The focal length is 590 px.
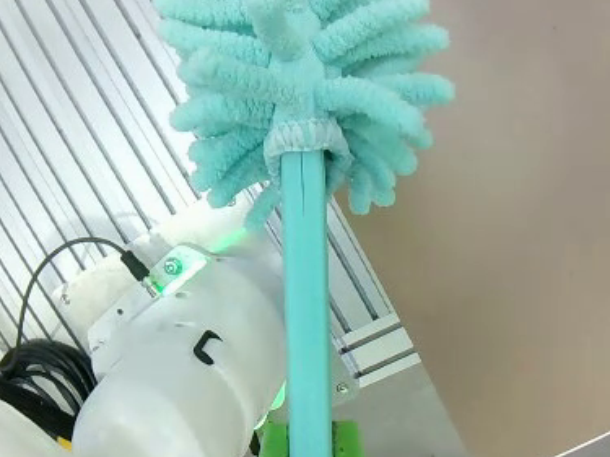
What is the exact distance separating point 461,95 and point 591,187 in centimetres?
10.2

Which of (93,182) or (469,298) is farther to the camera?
(93,182)

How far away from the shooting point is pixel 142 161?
0.53 m

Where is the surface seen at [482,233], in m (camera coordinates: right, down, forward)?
(0.115, 0.002, 0.375)

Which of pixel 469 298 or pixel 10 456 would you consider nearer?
pixel 10 456

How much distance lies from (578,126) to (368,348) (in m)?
0.27

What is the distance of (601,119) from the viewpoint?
339 millimetres

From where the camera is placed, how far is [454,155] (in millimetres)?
366

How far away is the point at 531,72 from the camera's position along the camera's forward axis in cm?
34.2

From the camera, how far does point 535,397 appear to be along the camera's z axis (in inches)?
15.59

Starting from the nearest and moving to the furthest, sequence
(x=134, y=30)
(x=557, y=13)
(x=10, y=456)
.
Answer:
(x=10, y=456), (x=557, y=13), (x=134, y=30)

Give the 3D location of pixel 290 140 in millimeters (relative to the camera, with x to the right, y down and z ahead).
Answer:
(-3, -19, 125)

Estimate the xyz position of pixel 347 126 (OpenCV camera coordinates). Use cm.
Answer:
(1.0, -2.3, 13.3)

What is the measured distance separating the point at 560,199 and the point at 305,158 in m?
0.28

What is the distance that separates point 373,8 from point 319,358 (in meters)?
0.08

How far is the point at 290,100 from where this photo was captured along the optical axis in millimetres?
126

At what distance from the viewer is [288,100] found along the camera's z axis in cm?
12.6

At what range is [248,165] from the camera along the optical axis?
5.57 inches

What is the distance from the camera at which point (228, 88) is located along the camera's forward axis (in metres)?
0.12

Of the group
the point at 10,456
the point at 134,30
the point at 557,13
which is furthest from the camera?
the point at 134,30

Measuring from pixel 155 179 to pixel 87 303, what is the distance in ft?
0.47

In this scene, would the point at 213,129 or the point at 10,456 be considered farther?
the point at 10,456

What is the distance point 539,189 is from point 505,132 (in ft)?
0.14
